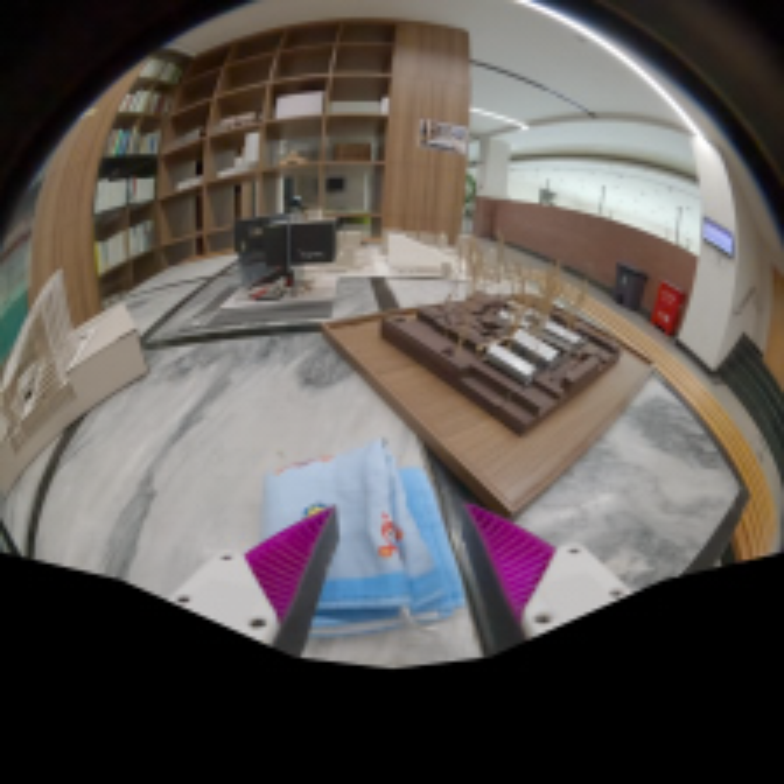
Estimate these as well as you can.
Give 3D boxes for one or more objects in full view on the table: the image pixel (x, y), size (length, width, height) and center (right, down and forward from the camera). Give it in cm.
- blue folded towel: [393, 558]; [13.3, 12.7, 6.2]; [-2.5, 10.6, 19.5] cm

